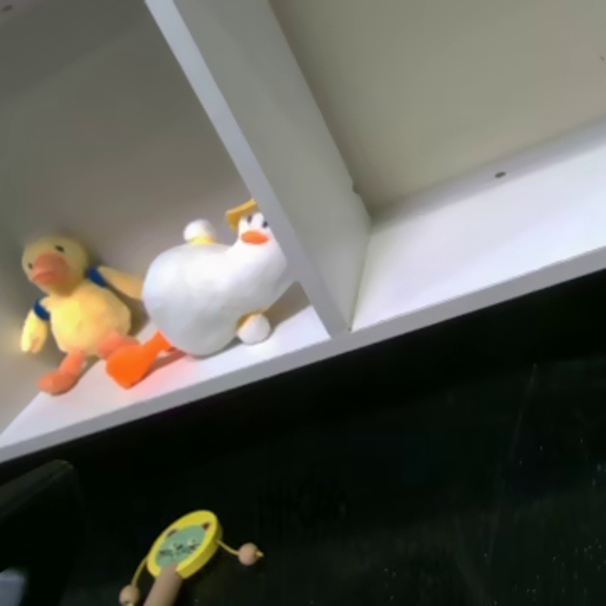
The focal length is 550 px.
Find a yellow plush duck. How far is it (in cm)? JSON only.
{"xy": [81, 310], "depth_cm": 46.3}
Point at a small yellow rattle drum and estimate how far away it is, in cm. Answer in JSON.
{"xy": [189, 541], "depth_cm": 35.0}
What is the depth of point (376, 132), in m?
0.46
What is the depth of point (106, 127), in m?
0.45
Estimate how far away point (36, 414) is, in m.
0.44
